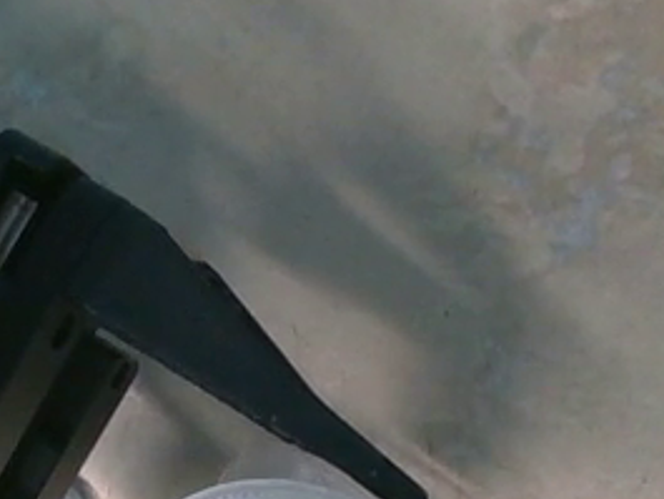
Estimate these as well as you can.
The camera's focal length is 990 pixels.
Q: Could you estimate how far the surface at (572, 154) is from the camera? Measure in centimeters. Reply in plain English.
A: 27.6 cm.
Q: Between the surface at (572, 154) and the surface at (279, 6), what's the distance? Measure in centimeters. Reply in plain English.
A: I get 9.7 cm.
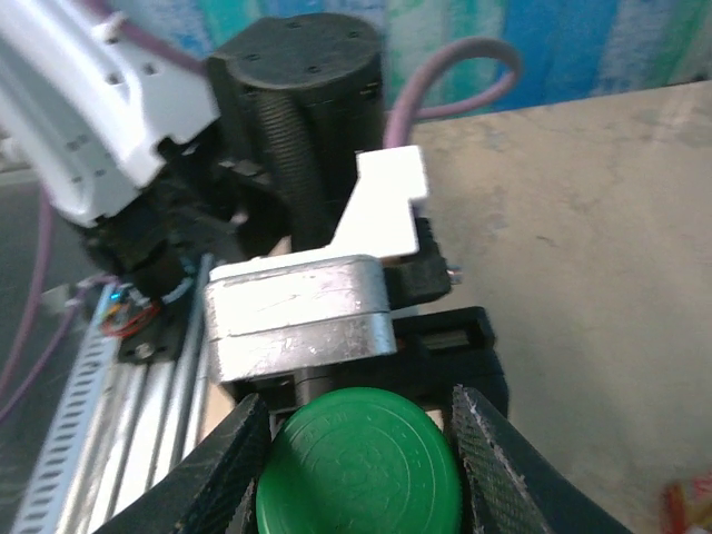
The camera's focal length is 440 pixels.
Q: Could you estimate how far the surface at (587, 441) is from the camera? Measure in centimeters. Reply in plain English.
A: 35.0 cm.
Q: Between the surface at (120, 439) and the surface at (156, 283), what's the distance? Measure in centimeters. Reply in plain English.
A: I get 15.6 cm.
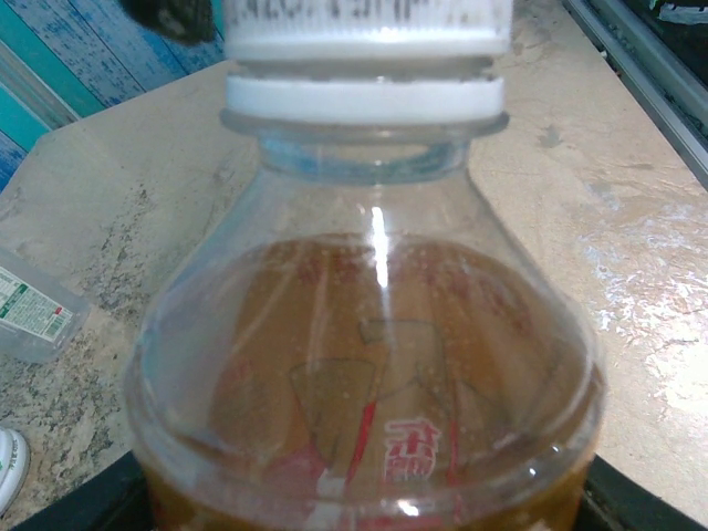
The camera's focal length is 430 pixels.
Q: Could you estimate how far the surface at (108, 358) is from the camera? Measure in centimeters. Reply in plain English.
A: 31.6 cm.
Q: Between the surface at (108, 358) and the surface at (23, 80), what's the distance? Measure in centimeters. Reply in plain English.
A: I get 56.5 cm.
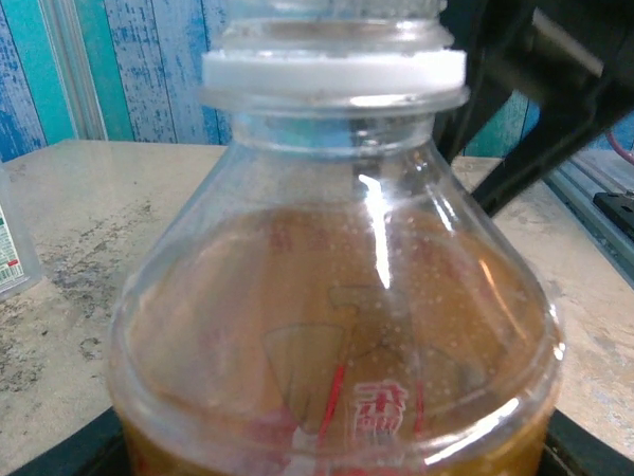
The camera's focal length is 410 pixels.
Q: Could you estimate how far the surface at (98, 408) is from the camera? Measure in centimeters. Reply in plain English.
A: 21.0 cm.
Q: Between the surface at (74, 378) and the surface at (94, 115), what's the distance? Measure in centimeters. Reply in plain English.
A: I get 61.3 cm.
